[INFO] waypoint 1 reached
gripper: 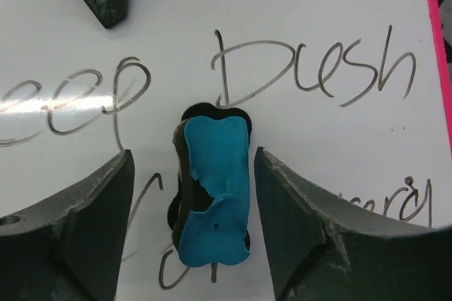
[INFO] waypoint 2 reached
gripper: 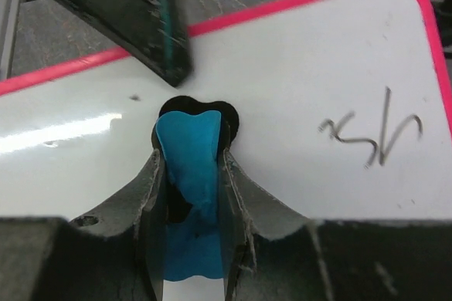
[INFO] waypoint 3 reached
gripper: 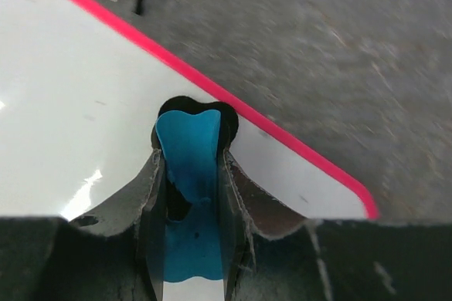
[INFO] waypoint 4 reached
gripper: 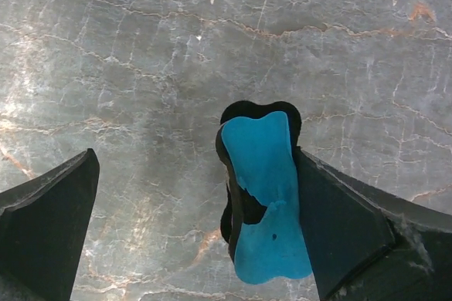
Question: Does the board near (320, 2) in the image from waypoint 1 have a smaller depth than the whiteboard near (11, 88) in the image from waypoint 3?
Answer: Nope.

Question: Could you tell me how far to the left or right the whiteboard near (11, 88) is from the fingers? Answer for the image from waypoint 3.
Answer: 0.077 meters left.

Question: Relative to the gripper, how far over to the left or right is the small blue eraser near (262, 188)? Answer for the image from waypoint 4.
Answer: 0.027 meters right.

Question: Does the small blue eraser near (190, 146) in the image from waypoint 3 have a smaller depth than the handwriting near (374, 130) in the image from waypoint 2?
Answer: Yep.

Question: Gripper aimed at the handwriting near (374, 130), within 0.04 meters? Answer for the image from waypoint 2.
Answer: Nope.

